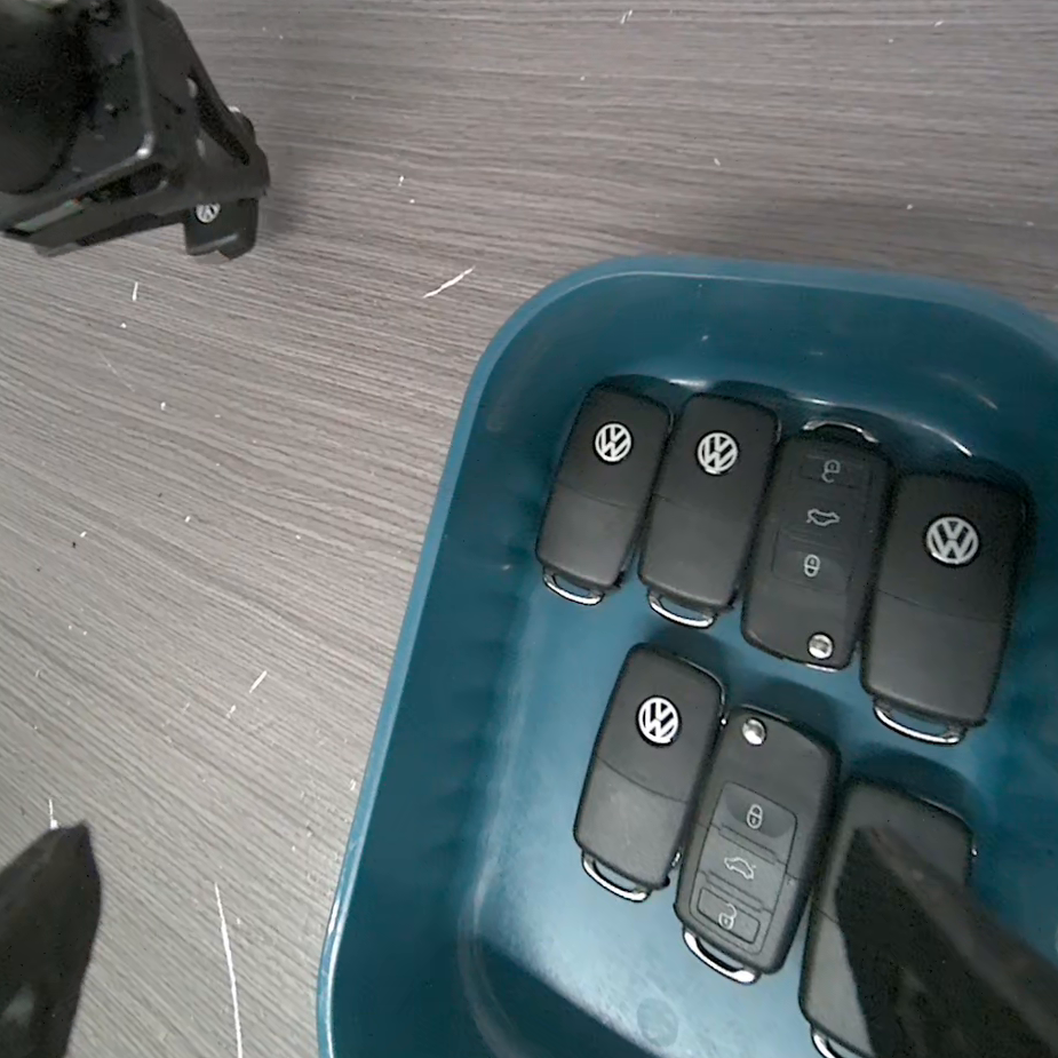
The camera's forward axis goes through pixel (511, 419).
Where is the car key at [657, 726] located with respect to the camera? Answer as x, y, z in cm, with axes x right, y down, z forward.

[5.0, 8.6, 23.3]

